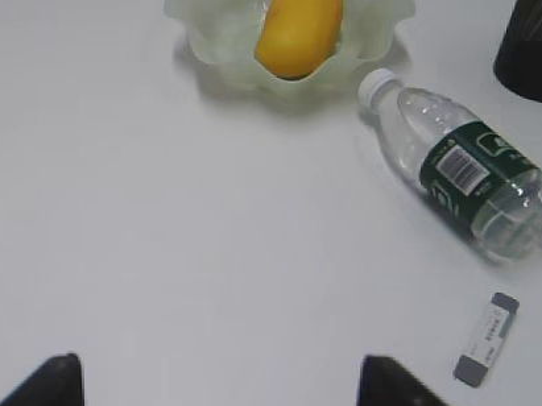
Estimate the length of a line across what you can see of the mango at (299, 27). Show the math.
True size ≈ 6.5 cm
Edge pixels: (265, 16), (337, 39)
Size in pixels = √((337 - 265)² + (39 - 16)²) = 76 px
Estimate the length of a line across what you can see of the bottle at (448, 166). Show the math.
True size ≈ 5.7 cm
Edge pixels: (427, 192), (484, 125)
Size in pixels = √((484 - 427)² + (192 - 125)²) = 88 px
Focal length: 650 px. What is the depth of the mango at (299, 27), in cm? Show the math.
Depth = focal length × true size / size in pixels = 650 × 6.5 / 76 = 55.6 cm
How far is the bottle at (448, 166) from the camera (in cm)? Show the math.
Depth = focal length × true size / size in pixels = 650 × 5.7 / 88 = 42.1 cm
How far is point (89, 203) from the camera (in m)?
0.479
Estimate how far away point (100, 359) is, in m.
0.395
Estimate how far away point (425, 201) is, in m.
0.472
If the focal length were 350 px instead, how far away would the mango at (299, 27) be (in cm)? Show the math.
Depth = focal length × true size / size in pixels = 350 × 6.5 / 76 = 29.9 cm
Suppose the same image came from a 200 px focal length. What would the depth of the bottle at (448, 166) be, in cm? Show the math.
Depth = focal length × true size / size in pixels = 200 × 5.7 / 88 = 13.0 cm
